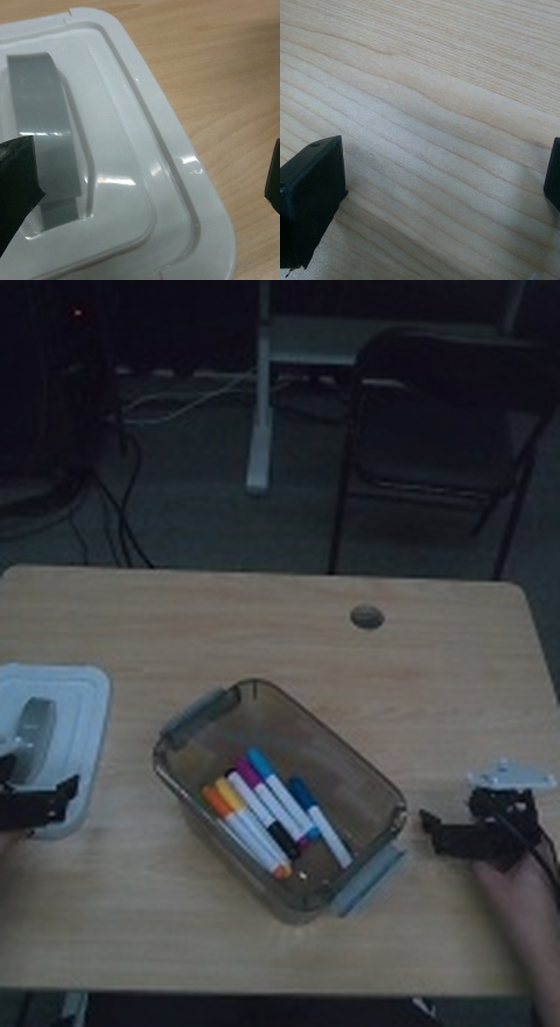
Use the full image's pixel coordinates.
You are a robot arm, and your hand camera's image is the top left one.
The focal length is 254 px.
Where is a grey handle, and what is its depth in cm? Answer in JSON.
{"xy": [41, 117], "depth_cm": 12.3}
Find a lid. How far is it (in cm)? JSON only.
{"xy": [126, 117], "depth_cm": 17.8}
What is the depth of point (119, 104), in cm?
18.4
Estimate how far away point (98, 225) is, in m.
0.139
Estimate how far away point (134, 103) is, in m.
0.185
